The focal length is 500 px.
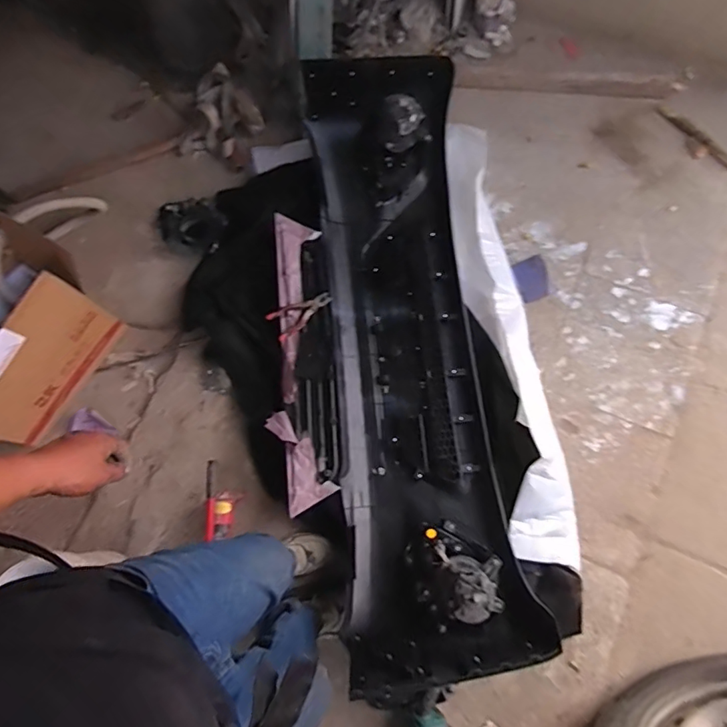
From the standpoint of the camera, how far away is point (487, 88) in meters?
1.859

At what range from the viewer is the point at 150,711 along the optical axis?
12.67 inches

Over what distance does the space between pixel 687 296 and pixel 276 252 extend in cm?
127.2

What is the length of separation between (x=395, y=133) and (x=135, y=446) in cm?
121.5

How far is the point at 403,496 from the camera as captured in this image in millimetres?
1345

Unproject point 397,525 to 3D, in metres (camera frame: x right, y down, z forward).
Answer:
(0.090, 0.425, 1.306)

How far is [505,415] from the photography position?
54.41 inches

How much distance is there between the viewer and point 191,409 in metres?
1.517

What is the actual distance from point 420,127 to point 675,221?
87.8 cm

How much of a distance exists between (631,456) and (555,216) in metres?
0.785

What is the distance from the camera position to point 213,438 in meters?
1.487

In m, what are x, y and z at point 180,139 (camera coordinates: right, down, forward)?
(-0.668, -0.816, 1.808)

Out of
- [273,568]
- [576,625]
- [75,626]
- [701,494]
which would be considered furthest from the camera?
[701,494]

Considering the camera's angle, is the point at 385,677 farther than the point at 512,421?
No

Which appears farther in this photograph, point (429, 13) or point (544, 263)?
point (429, 13)

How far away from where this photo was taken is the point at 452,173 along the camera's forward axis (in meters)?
1.594

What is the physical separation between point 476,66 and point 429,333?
1.121m

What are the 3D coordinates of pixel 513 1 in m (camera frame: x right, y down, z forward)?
(0.533, -1.286, 1.764)

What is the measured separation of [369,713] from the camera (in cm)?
124.5

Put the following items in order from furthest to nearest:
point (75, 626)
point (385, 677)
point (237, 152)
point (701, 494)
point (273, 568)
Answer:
point (237, 152) → point (701, 494) → point (385, 677) → point (273, 568) → point (75, 626)

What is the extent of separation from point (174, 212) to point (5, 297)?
22.49 inches

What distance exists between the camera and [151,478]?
1.462m

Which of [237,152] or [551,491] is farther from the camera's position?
[237,152]
